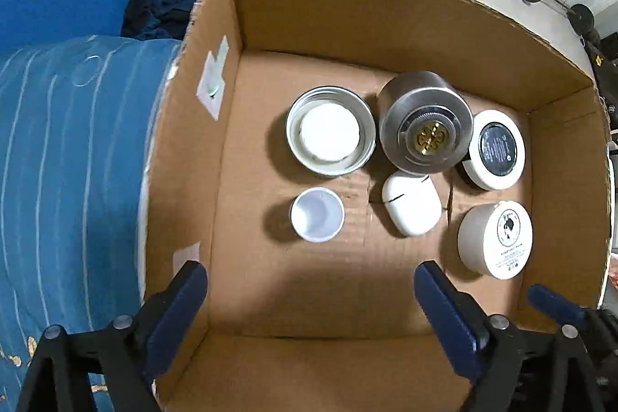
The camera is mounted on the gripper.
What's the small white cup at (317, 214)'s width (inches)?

1.4

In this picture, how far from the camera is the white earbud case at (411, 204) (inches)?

8.1

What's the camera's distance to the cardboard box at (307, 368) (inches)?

6.2

